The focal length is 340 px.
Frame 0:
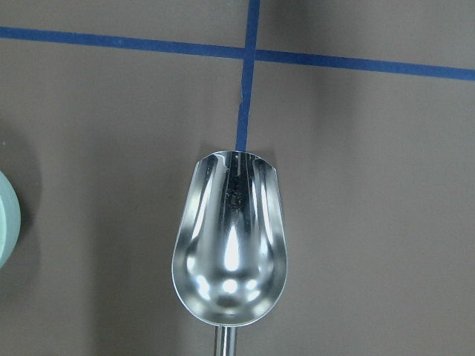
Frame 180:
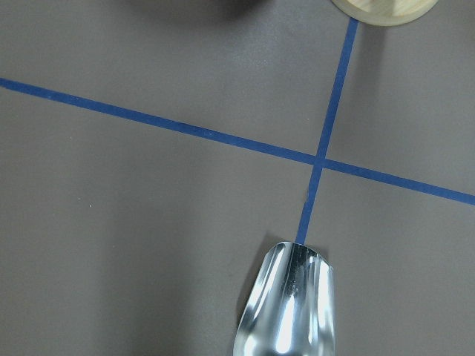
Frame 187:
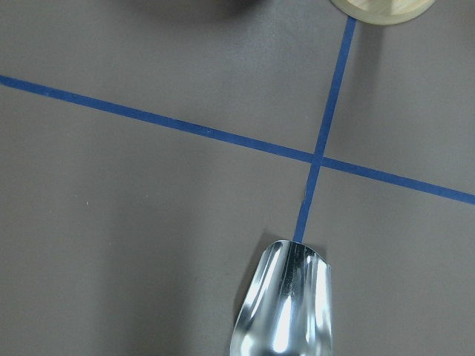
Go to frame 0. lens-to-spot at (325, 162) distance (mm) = 320
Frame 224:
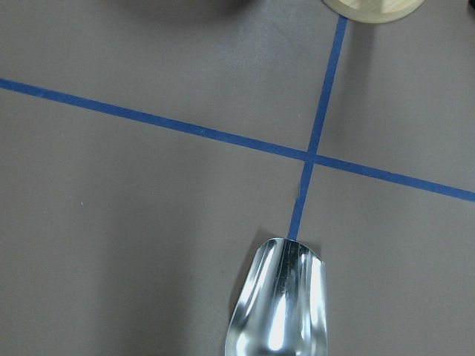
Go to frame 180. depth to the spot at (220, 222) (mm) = 358
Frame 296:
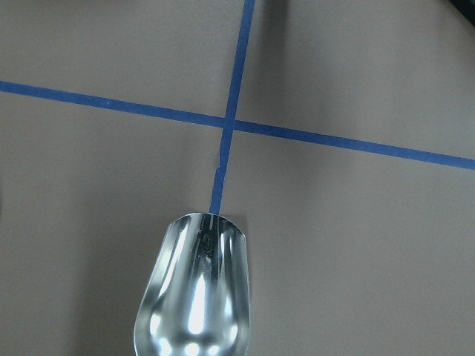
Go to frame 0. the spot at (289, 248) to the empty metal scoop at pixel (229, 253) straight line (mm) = 66
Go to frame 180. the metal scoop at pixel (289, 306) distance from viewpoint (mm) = 336
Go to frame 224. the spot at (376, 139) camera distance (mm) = 367
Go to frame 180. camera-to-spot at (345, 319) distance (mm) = 362
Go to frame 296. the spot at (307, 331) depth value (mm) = 330
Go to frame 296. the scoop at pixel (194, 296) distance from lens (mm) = 304
